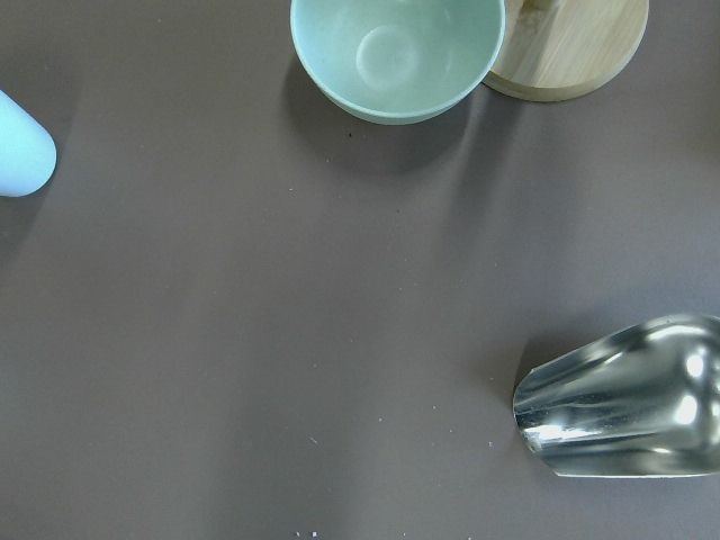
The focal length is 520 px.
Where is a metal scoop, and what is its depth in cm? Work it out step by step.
Location: (624, 399)
Endpoints: (616, 332), (616, 477)
Span in the image = 477 − 332 = 145 px
Actual span ≈ 9.3 cm
Depth = focal length × actual span ÷ span in the image = 520 × 9.3 ÷ 145 = 33.4 cm
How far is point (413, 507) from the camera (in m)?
0.344
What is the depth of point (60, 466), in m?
0.353
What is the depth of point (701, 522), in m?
0.339
